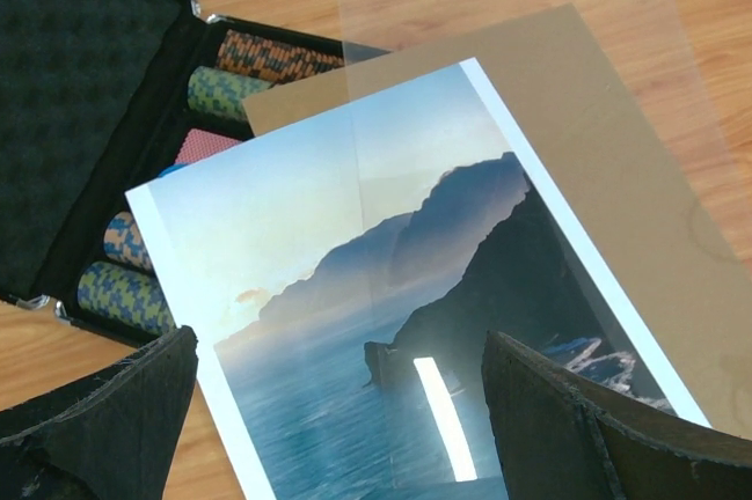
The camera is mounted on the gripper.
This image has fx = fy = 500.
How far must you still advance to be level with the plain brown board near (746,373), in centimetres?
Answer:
About 9.0 centimetres along the axis.
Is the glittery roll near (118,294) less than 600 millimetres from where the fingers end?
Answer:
yes
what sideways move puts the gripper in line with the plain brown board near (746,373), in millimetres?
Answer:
Probably 286 millimetres to the right.
